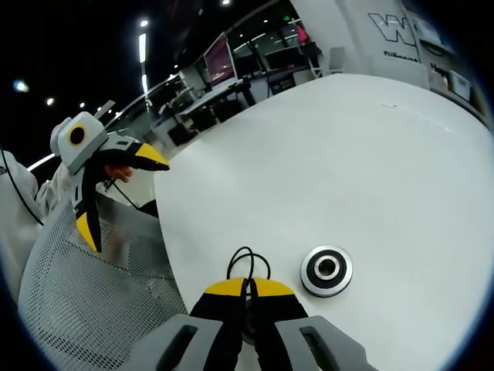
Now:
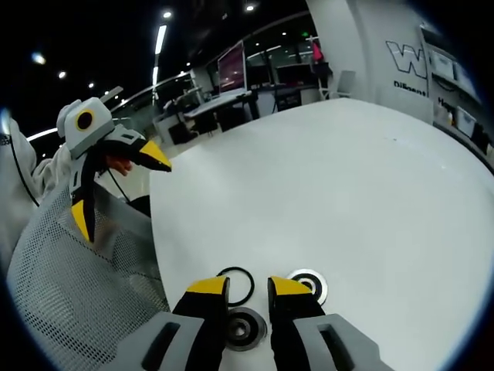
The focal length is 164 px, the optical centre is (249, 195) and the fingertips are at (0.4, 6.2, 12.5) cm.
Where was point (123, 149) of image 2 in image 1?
[119, 156]
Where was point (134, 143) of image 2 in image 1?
[129, 148]
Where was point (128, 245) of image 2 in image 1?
[142, 251]
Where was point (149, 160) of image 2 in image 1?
[146, 162]
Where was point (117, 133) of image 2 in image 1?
[112, 141]
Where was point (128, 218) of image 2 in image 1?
[137, 222]
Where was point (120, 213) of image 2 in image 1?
[129, 220]
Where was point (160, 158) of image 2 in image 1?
[157, 157]
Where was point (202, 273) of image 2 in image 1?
[215, 266]
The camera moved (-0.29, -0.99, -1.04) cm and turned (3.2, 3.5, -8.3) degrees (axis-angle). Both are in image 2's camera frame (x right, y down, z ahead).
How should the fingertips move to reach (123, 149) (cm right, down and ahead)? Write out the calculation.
In image 1: (119, 156)
Lens distortion: noticeable, but triangulation still works here
With the camera's turn undone = (119, 156) rotated by (-3.2, -3.5, 8.3) degrees = (111, 144)
Parallax in x = 111 - 123 = -12 px
Pixels from centre = 111 - 249 = -138 px
Depth = (focal length · move right - pixels from centre · move ahead) / parallax = (164 · (-0.29) - (-138) · (-1.04)) / (-12) = (-47.56 - 143.52) / (-12) = -191.08 / (-12) = 15.9 cm
Right of the camera ≈ -16.3 cm
Down from the camera ≈ -6.0 cm
Offset = (right, down, depth) - fingertips = (-16.3, -6.0, 15.9) - (0.4, 6.2, 12.5) = (-16.7, -12.2, 3.4) cm
Between the fingers? no
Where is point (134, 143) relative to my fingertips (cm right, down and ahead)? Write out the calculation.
In image 1: (129, 148)
Lens distortion: too large to triangulate
Depth ≈ 15.5 cm
Right of the camera ≈ -13.8 cm
Down from the camera ≈ -6.3 cm
Offset = (right, down, depth) - fingertips = (-13.8, -6.3, 15.5) - (0.4, 6.2, 12.5) = (-14.2, -12.5, 3.0) cm
Between the fingers? no
